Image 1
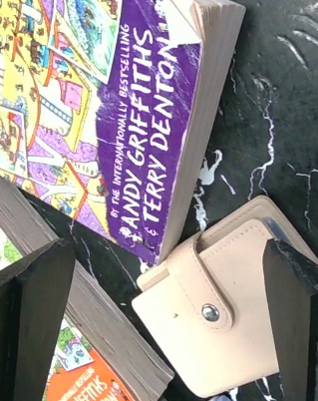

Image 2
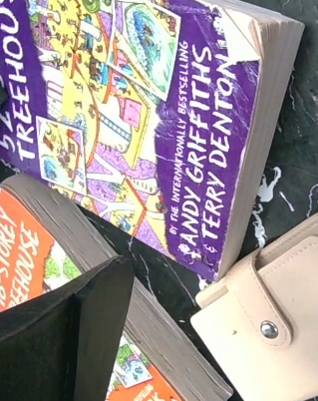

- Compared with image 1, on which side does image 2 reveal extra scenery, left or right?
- left
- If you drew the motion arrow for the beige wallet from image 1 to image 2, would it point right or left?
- right
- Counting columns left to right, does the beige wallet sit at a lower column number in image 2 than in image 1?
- no
